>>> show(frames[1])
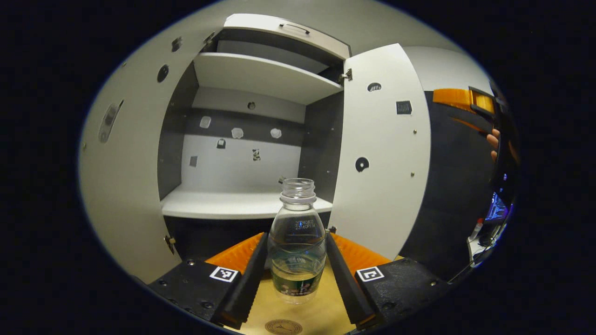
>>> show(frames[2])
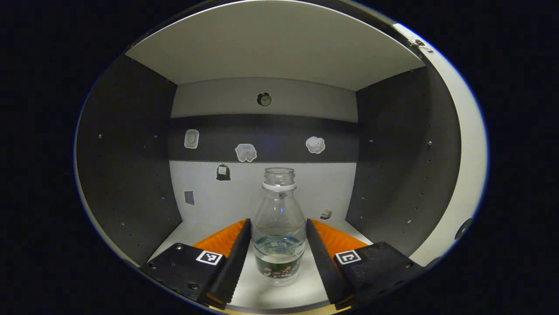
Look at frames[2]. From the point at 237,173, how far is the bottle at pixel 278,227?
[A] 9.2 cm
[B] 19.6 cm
[B]
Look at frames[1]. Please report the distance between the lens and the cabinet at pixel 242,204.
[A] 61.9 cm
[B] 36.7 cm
[B]
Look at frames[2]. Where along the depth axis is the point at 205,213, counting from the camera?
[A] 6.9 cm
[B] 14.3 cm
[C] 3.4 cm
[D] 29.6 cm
[D]
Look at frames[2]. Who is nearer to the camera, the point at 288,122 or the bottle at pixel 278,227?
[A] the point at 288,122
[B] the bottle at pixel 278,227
[B]
